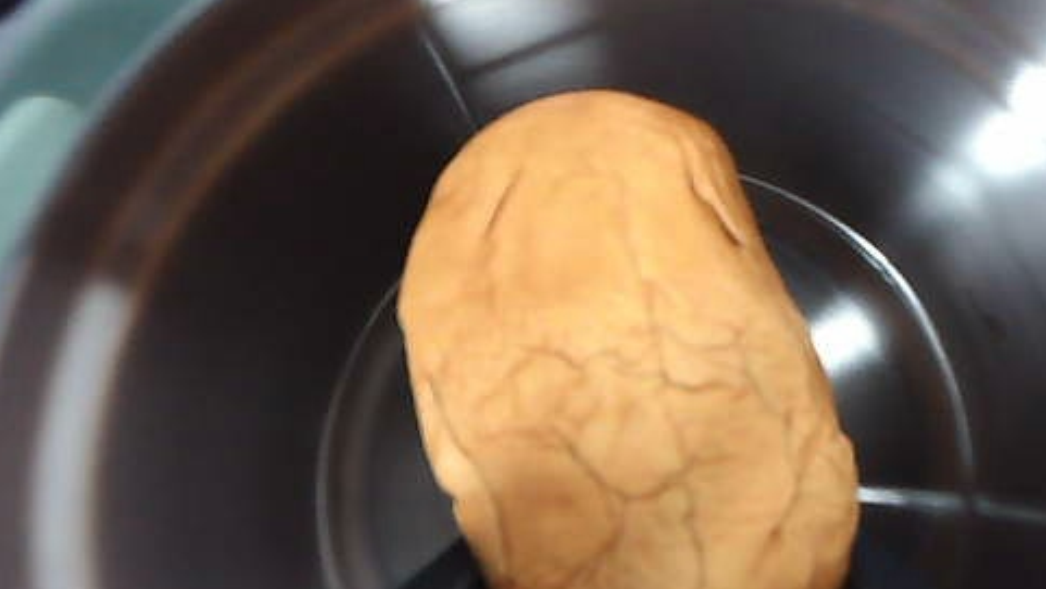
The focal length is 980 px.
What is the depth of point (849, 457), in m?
0.11
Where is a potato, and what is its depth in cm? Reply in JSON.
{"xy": [638, 446], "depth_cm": 9.9}
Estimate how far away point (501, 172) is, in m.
0.12
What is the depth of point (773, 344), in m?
0.11
